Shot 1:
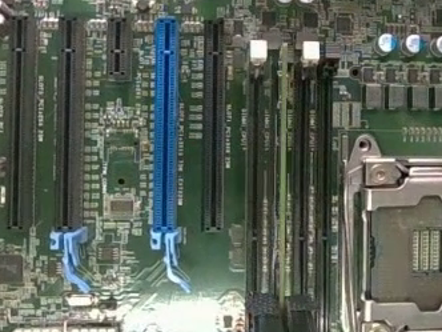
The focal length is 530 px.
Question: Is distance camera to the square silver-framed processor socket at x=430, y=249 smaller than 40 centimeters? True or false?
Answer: True

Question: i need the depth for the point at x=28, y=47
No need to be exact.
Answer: 23 centimeters from the camera.

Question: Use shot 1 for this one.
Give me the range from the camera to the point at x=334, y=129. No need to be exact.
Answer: I'd say 23 centimeters.

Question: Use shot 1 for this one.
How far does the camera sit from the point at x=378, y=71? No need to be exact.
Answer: Close to 23 centimeters.

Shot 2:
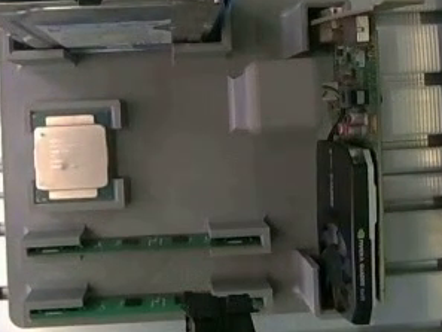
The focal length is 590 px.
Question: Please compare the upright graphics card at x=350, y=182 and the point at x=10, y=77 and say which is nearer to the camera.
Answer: The upright graphics card at x=350, y=182 is closer to the camera.

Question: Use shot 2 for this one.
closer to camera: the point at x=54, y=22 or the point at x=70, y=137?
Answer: The point at x=54, y=22, I think.

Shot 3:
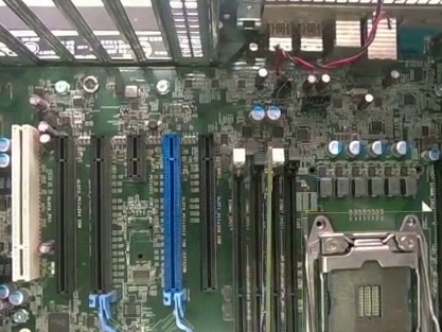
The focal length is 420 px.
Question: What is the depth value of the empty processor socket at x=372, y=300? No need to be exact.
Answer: About 24 centimeters.

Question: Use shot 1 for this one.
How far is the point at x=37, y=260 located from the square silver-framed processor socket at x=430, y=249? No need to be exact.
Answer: About 17 centimeters, straight-line.

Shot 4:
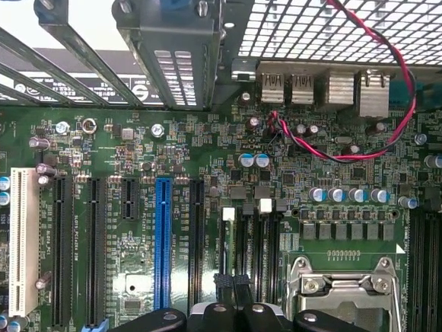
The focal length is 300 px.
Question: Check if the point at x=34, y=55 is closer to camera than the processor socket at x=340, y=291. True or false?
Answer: True

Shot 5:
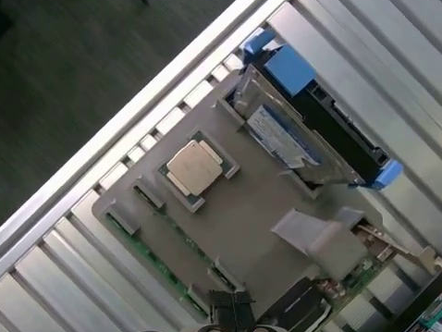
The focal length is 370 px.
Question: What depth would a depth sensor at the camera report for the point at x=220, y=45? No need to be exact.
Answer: Depth: 38 centimeters.

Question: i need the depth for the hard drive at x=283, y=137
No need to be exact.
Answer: Estimated at 28 centimeters.

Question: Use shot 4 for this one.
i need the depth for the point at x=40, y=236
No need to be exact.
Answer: Maybe 18 centimeters.

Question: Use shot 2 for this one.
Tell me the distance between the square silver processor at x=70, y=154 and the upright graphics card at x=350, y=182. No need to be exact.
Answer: Roughly 16 centimeters.

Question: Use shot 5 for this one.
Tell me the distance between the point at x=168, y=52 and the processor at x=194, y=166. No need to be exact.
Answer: About 97 centimeters apart.

